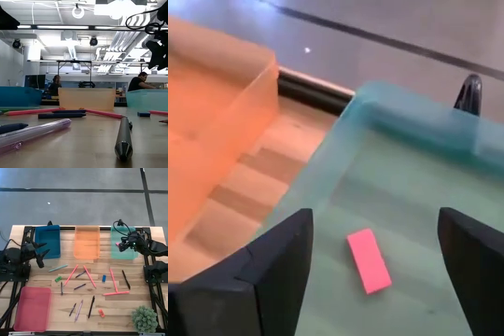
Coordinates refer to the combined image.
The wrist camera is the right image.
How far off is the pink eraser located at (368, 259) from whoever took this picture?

24.2 cm.

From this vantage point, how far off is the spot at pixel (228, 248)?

26.2 cm.

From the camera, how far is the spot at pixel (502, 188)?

27.8 cm.

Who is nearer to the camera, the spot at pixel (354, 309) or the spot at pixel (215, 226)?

The spot at pixel (354, 309).

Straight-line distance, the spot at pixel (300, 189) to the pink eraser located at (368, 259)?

7.9 cm.

